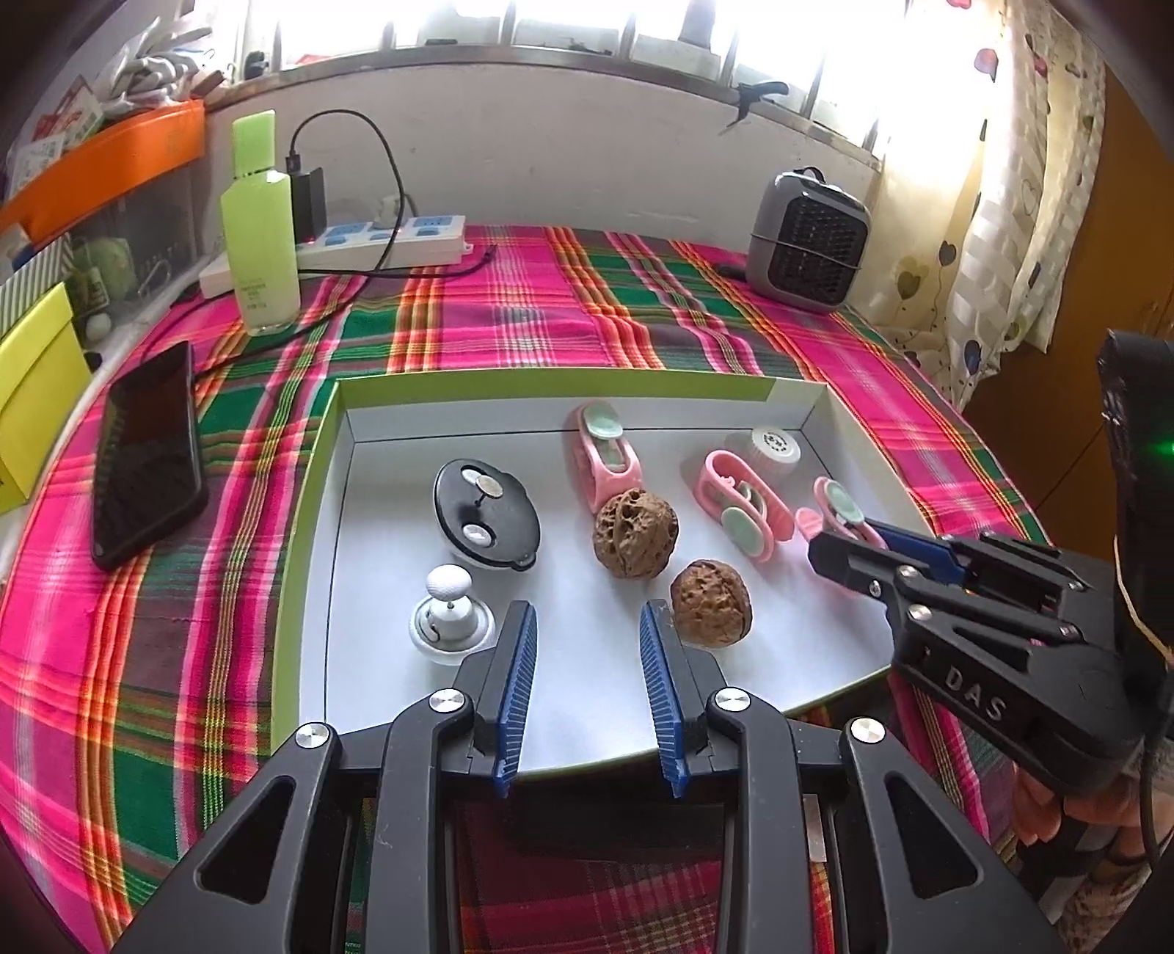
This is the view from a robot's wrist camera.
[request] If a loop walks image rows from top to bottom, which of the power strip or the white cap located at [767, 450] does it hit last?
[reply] The white cap
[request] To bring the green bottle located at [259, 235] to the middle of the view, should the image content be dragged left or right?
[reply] Right
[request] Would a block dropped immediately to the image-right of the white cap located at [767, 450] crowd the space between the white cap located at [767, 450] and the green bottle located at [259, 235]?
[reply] No
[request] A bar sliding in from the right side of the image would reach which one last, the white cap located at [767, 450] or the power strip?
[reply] The power strip
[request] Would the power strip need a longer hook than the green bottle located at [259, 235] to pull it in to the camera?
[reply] Yes
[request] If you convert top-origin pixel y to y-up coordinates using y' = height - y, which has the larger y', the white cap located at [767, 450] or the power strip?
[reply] The power strip
